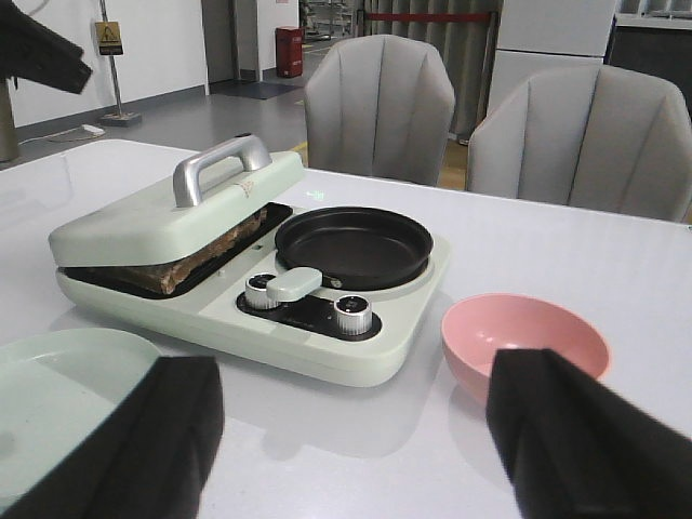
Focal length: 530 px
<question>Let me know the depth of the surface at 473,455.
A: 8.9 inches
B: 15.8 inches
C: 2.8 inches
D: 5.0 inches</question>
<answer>B</answer>
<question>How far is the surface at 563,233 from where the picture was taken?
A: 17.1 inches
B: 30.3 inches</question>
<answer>B</answer>
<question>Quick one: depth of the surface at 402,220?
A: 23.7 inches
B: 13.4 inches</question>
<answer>A</answer>
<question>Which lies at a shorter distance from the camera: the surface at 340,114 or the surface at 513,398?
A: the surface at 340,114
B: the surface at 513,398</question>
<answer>B</answer>
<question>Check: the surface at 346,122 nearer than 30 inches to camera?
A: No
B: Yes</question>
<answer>A</answer>
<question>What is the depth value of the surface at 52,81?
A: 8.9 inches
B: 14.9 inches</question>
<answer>B</answer>
